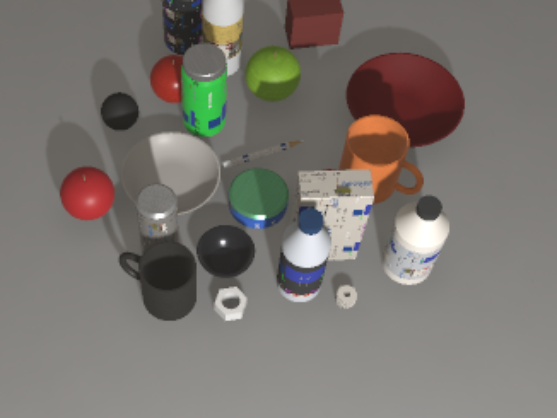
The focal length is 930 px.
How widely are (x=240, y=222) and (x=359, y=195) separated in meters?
0.221

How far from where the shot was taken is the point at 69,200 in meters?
1.259

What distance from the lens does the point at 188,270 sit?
1.239 metres

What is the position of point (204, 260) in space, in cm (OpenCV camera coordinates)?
(-10.2, 7.0, 127.4)

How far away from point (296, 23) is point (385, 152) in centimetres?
24.9

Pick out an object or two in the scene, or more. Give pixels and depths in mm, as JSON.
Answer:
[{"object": "box", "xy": [337, 205], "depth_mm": 1175}, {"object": "block", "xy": [313, 19], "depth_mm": 1442}, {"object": "bowl", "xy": [173, 168], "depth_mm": 1359}]

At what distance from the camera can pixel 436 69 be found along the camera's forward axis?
144.6 cm

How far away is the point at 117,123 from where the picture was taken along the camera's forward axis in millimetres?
1354

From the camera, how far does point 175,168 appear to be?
4.458ft

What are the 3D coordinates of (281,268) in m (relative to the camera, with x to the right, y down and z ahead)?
(0.003, 0.079, 1.224)

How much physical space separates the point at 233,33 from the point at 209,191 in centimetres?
24.2

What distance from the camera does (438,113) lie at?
143.4cm

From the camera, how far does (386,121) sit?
4.323 feet

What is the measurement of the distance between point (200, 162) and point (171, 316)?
0.823 ft

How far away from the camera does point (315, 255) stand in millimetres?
1161
